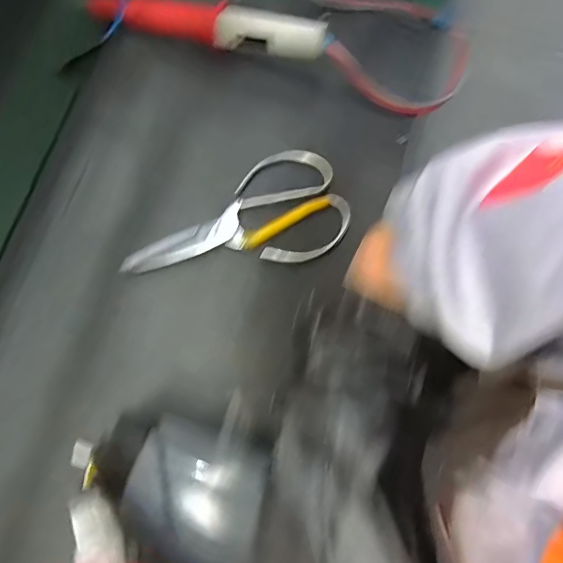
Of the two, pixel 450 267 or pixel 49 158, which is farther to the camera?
pixel 49 158

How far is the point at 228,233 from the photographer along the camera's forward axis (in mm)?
384

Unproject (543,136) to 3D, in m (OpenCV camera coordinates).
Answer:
(0.151, -0.083, 0.243)

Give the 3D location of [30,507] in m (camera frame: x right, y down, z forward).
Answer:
(-0.204, 0.184, 0.344)

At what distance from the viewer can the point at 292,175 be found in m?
0.408

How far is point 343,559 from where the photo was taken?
0.590ft

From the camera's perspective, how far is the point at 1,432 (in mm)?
380

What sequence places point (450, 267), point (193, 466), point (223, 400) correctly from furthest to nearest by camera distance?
point (223, 400), point (193, 466), point (450, 267)

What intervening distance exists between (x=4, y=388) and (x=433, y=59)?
567mm

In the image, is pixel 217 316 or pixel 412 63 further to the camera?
pixel 412 63

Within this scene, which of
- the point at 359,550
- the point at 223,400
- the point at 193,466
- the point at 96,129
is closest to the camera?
the point at 359,550

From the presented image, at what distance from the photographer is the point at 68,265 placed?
18.63 inches

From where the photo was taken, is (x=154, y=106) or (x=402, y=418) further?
(x=154, y=106)

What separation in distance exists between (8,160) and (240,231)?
274 millimetres

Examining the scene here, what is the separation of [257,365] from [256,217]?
0.134 meters

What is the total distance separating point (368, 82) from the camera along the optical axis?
1.377 feet

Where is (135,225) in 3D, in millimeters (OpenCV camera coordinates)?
(-170, -66, 493)

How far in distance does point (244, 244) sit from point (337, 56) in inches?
8.20

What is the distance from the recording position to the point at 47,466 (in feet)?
1.227

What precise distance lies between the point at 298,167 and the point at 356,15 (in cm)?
20.0

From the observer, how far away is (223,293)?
0.380 m

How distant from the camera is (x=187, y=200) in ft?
1.622
